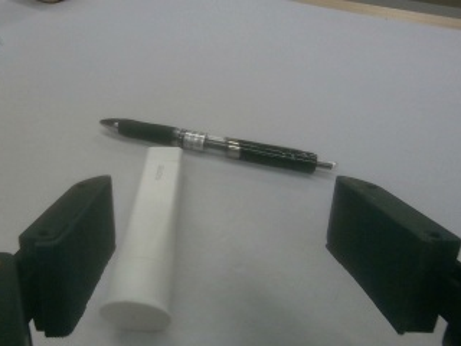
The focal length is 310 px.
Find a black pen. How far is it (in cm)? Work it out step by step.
Pixel: (216, 144)
Edges: (99, 123), (332, 166)
Size in pixels = sqrt((332 - 99)**2 + (166 - 123)**2) = 237 px
Real size ~ 15.2 cm
Depth = focal length * real size / size in pixels = 310 * 15.2 / 237 = 19.9 cm
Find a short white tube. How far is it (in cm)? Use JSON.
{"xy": [146, 235], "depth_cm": 13.0}
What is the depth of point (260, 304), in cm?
13.3
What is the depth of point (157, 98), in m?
0.242
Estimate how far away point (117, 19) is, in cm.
35.4
